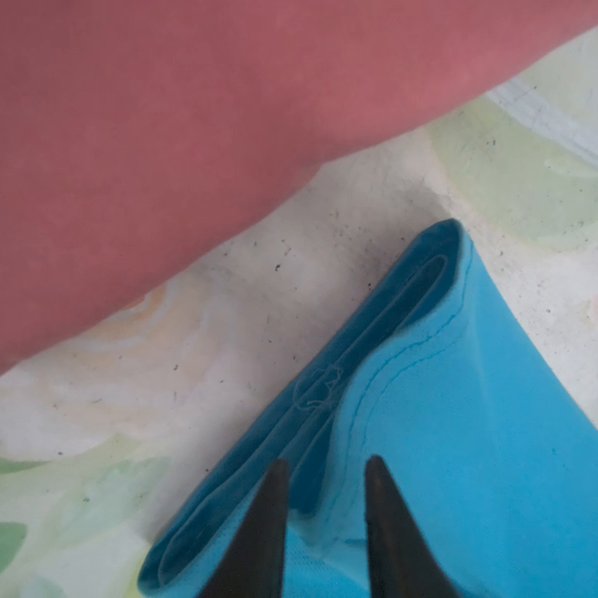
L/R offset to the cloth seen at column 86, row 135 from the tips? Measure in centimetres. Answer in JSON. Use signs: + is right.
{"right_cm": -5.4}
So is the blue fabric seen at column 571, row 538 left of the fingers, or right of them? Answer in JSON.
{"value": "right"}
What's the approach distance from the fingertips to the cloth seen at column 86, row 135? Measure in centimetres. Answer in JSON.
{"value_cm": 2.2}
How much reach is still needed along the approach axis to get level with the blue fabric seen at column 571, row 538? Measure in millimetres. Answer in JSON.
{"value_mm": 47}
